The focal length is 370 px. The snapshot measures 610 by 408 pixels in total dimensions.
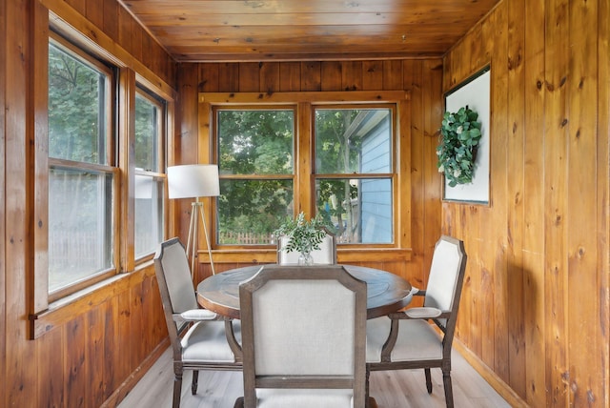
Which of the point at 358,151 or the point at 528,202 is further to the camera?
the point at 358,151

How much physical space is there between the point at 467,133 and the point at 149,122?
255cm

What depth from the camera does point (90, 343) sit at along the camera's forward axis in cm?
205

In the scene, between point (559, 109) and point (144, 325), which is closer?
point (559, 109)

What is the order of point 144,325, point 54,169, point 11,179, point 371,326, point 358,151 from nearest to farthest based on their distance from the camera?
1. point 11,179
2. point 54,169
3. point 371,326
4. point 144,325
5. point 358,151

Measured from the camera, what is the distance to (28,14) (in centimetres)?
160

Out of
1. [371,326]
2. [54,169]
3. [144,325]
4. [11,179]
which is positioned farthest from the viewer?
[144,325]

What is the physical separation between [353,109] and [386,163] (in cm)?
62

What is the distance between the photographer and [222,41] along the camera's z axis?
10.1 feet

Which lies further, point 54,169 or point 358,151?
point 358,151

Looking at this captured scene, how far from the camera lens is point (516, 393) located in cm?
227

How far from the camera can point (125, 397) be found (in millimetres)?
2367

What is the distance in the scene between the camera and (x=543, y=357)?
202 centimetres

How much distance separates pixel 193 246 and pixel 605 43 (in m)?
2.94

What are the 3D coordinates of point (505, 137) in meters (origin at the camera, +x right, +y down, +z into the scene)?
(1.33, -0.44, 2.42)

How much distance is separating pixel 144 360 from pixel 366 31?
120 inches

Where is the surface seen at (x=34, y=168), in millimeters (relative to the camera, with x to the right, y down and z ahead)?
(-1190, -157, 1610)

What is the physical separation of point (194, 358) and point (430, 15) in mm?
2751

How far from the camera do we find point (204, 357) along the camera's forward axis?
6.46 ft

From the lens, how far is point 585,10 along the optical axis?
172 centimetres

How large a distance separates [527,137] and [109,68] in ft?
8.73

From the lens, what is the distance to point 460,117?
9.36 ft

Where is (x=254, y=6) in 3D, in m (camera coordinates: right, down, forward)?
(-0.34, -1.35, 2.49)
